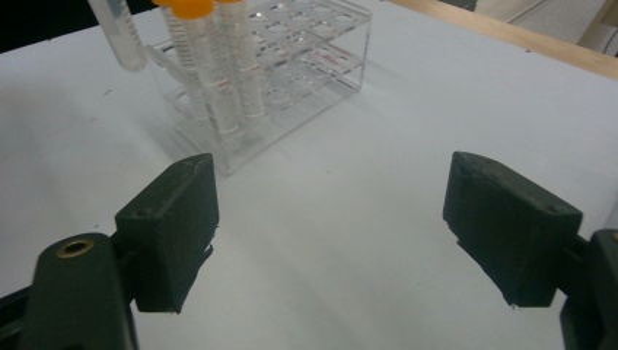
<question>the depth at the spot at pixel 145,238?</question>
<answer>6.6 cm</answer>
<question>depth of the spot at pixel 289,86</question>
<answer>25.6 cm</answer>
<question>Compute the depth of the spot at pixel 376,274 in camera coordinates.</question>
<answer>18.5 cm</answer>
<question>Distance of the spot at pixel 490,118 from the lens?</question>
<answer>27.3 cm</answer>
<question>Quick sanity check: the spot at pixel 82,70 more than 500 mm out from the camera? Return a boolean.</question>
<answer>false</answer>
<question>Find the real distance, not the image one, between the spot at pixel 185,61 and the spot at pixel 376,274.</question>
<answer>17.5 cm</answer>
